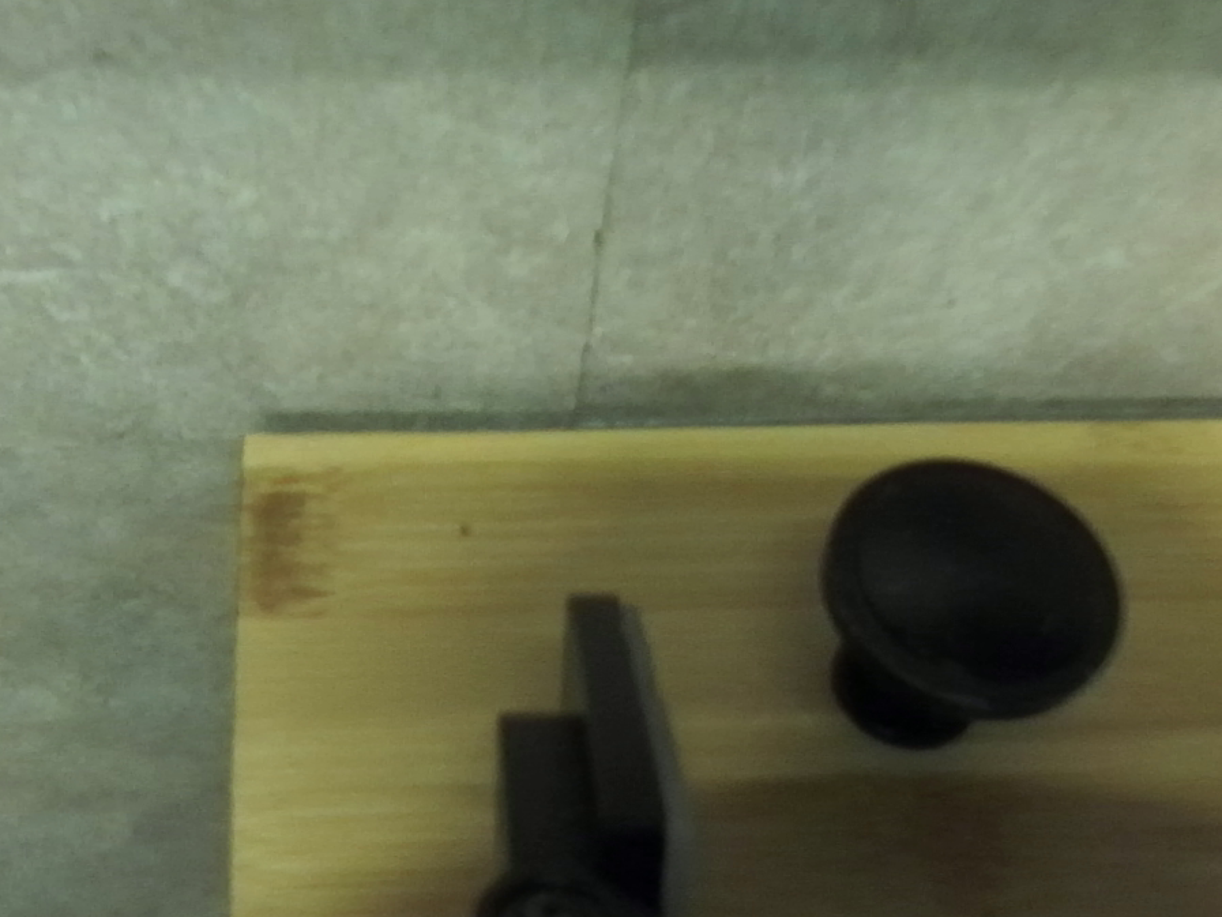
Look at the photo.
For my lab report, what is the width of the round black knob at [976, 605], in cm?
roughly 3.1 cm
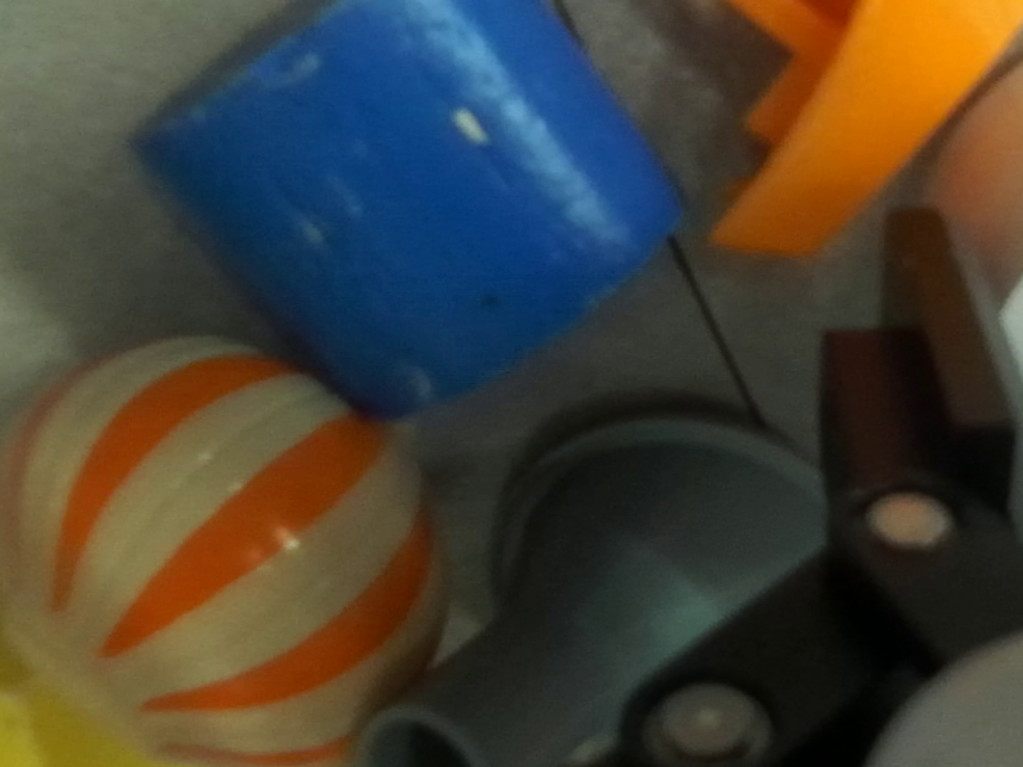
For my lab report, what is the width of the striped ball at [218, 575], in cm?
roughly 4.9 cm
